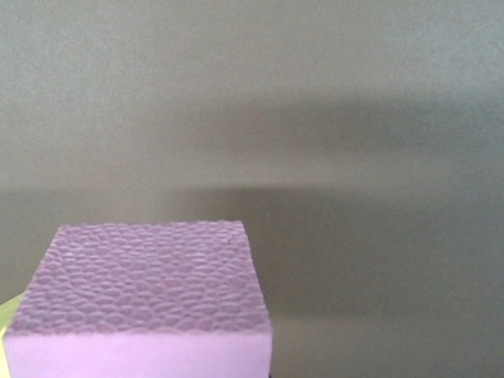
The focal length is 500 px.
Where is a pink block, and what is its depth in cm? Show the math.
Position in the image: (139, 315)
Edges: (15, 315), (267, 315)
Span in pixels = 267 - 15 = 252 px
Physical span ~ 5.8 cm
Depth = focal length * physical span / span in pixels = 500 * 5.8 / 252 = 11.5 cm
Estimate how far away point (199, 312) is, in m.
0.112
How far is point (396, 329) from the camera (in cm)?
29.4
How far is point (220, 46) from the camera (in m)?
0.265
